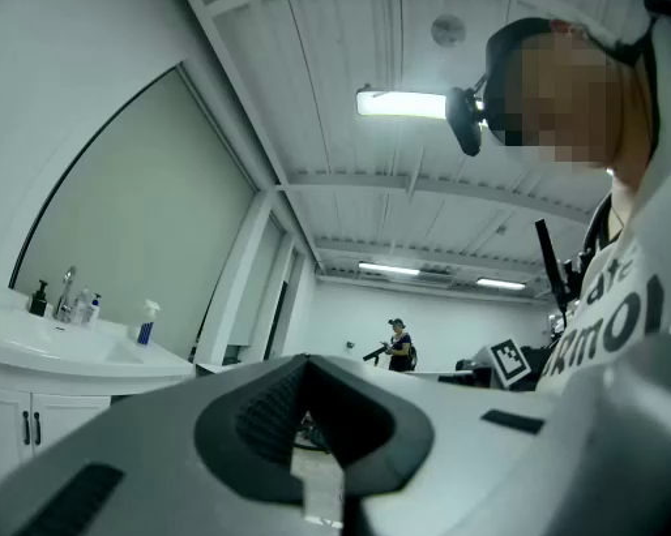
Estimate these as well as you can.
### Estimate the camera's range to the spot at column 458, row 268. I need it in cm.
Maybe 379.0 cm.

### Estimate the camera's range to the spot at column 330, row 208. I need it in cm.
Maybe 290.0 cm.

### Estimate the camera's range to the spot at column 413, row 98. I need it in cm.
Maybe 103.8 cm.

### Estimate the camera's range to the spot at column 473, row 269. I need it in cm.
Maybe 338.6 cm.

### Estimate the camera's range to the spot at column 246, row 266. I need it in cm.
Maybe 196.6 cm.

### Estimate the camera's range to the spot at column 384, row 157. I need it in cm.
Maybe 194.6 cm.

